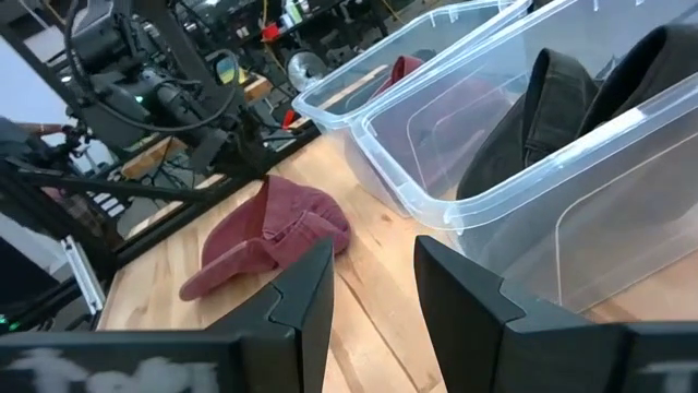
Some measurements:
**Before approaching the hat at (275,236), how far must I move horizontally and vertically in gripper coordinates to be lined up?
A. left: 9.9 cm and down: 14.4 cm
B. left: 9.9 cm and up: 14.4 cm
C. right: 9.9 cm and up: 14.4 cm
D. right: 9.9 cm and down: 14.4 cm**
A

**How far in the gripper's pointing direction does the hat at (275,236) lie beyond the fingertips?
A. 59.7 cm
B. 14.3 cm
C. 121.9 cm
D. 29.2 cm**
D

